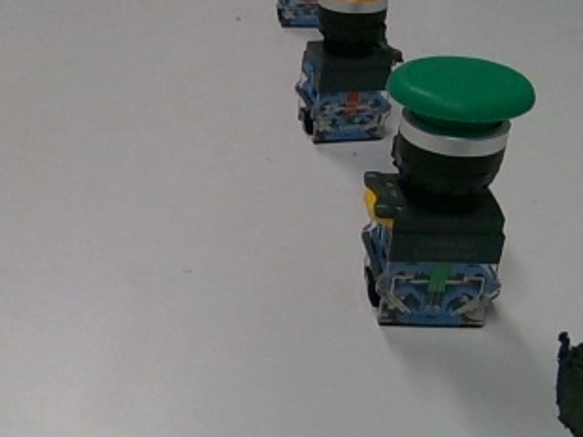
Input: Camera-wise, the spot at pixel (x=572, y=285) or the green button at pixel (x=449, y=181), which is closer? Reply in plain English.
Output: Out of the spot at pixel (x=572, y=285) and the green button at pixel (x=449, y=181), closest to the camera is the green button at pixel (x=449, y=181).
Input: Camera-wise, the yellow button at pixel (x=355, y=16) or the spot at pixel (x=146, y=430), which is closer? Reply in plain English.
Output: Out of the yellow button at pixel (x=355, y=16) and the spot at pixel (x=146, y=430), closest to the camera is the spot at pixel (x=146, y=430).
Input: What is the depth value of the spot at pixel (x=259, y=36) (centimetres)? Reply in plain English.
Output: From where the picture was taken, the spot at pixel (x=259, y=36) is about 46.6 centimetres away.
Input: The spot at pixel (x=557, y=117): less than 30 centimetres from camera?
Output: no
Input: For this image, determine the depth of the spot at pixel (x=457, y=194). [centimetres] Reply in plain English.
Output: The distance between the lens and the spot at pixel (x=457, y=194) is 22.5 centimetres.
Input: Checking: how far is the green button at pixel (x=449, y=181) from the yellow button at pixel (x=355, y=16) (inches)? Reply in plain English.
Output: A string stretched from the green button at pixel (x=449, y=181) to the yellow button at pixel (x=355, y=16) would measure 5.0 inches.
